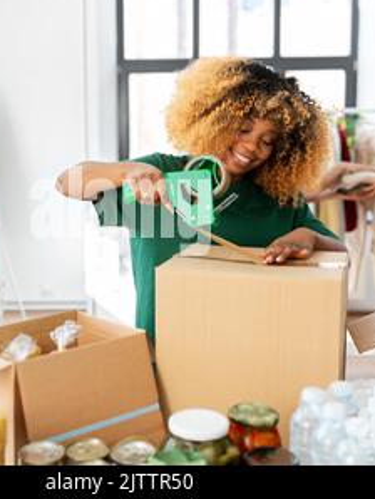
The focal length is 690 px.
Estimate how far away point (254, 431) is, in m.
0.913
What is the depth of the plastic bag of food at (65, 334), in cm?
116.2
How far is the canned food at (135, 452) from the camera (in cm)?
87.7
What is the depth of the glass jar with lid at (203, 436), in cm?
86.2
